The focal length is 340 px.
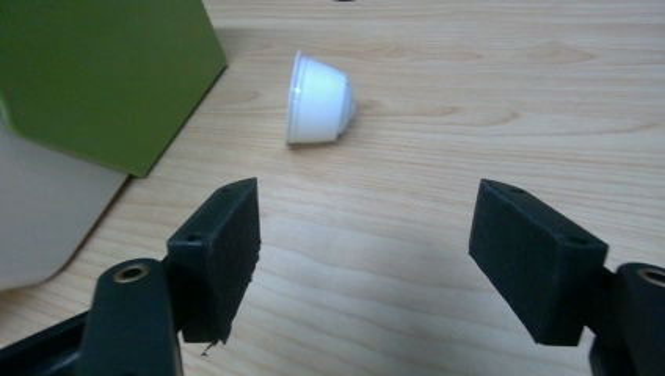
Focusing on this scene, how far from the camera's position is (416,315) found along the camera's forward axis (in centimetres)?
13.6

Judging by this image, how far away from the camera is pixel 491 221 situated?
9.2 cm

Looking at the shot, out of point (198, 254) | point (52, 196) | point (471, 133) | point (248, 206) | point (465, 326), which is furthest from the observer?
point (471, 133)

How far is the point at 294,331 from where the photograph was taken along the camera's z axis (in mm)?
139

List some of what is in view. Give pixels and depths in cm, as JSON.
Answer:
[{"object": "green lid", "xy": [101, 77], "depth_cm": 17.0}]

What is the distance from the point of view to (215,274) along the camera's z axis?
0.069 metres

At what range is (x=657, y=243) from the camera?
139mm

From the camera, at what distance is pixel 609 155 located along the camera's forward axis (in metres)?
0.168

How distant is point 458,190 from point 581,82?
4.48 inches

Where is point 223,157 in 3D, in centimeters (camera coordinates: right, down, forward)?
(-6.6, -1.8, 20.8)

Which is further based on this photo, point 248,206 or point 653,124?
point 653,124

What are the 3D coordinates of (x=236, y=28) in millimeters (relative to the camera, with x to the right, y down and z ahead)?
(-88, -146, 311)

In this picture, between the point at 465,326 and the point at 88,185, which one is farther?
the point at 88,185

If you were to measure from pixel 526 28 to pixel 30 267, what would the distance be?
1.081ft

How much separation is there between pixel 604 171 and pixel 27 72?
10.30 inches

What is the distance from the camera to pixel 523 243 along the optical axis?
79 mm

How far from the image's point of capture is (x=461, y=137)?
0.190 m

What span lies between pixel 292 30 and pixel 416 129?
0.163 meters
